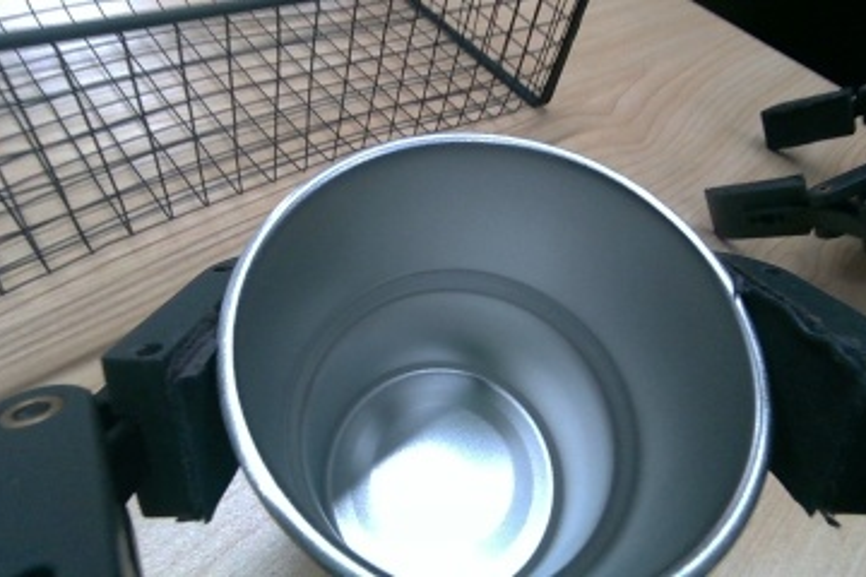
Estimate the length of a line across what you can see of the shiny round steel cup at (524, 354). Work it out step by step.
Real span ≈ 7.1 cm
Edges: (220, 354), (756, 354)
Span in the image = 756 - 220 = 536 px
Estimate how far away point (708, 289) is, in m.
0.08
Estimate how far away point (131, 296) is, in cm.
17.1
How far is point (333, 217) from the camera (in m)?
0.09
